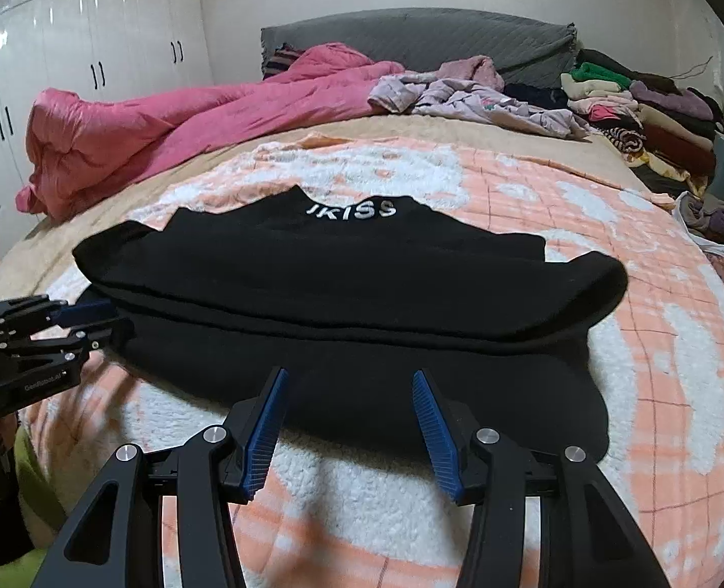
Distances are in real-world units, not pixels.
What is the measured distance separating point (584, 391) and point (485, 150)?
547 millimetres

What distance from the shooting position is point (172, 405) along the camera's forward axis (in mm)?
166

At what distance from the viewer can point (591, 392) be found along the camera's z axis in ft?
0.411

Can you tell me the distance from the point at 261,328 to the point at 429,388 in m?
0.116

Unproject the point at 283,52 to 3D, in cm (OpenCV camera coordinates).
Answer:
(-51.2, -165.0, 158.4)

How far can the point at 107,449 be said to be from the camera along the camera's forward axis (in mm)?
136

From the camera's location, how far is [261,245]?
0.718 ft

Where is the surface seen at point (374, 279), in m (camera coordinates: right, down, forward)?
(0.008, -0.009, 0.192)

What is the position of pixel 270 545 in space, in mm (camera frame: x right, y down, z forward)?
(-44, 124, 110)

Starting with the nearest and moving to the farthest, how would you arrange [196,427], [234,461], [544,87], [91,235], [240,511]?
1. [234,461]
2. [240,511]
3. [196,427]
4. [91,235]
5. [544,87]

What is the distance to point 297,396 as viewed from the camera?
0.147 meters

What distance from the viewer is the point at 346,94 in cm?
85.1

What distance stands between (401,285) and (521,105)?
3.109 feet

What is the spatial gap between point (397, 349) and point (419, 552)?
4.22 inches

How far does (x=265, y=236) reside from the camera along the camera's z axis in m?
0.227

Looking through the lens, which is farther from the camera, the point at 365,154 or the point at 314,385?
the point at 365,154

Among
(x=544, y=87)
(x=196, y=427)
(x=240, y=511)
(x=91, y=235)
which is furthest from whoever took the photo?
(x=544, y=87)

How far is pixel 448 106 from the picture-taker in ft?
2.629

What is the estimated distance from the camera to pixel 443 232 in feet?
0.904

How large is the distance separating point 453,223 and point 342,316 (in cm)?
16.8

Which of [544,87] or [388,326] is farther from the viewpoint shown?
[544,87]

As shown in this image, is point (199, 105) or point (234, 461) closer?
point (234, 461)

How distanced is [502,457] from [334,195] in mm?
360
